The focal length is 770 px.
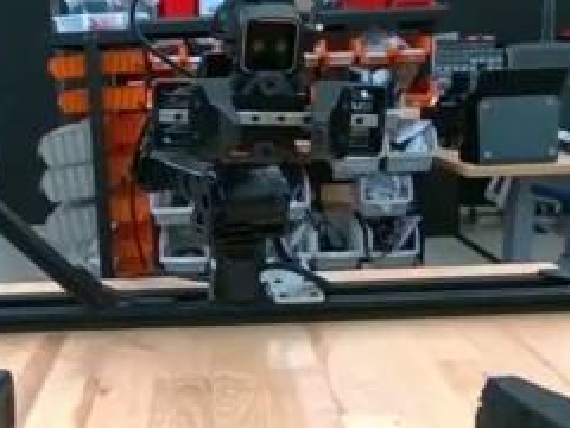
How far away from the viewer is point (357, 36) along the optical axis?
2352 millimetres

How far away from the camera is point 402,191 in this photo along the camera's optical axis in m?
2.417

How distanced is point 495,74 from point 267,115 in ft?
6.173

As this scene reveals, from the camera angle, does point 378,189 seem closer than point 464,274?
No

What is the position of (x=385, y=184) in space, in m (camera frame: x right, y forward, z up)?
(0.294, 2.416, 0.086)

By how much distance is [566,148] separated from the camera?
250.0cm

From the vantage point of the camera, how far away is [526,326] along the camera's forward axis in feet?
2.466

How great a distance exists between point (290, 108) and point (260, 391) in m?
0.223

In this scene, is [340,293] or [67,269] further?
[340,293]

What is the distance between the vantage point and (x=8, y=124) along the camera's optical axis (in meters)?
4.320

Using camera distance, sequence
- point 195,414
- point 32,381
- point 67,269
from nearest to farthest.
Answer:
point 195,414
point 32,381
point 67,269

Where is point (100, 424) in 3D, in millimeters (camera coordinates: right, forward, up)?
(-135, 539, -154)

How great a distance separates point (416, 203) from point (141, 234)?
3.118ft

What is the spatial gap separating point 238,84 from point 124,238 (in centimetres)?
219.6

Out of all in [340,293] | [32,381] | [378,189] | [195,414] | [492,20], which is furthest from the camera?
[492,20]

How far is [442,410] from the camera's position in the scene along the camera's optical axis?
1.882ft

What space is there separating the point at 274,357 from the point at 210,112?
0.227m

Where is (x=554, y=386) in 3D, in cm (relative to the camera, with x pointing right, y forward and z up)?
(20.4, 61.9, -13.4)

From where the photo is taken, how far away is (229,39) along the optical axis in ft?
2.126

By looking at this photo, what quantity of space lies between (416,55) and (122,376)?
193.6 cm

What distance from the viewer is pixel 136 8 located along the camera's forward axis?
100.56 inches

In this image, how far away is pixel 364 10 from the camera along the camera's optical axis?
90.32 inches

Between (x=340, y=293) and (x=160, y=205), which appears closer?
(x=340, y=293)
